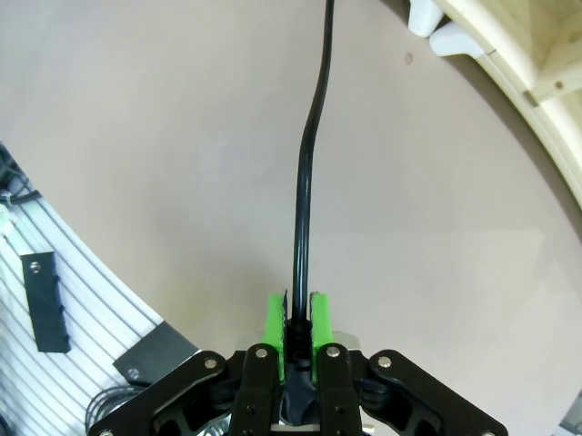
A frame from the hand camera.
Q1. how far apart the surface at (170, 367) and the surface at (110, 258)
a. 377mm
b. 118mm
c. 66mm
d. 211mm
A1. d

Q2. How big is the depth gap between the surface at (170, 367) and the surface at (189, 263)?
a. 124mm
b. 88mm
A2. a

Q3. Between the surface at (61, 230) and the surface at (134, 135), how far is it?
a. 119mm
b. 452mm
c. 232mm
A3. c

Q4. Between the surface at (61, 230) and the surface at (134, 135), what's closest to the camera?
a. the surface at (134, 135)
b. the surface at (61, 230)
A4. a

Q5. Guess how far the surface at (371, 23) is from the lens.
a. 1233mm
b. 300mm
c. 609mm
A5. b

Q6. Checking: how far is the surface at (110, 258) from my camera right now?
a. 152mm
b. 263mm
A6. b

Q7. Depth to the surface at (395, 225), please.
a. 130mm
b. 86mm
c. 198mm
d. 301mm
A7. d

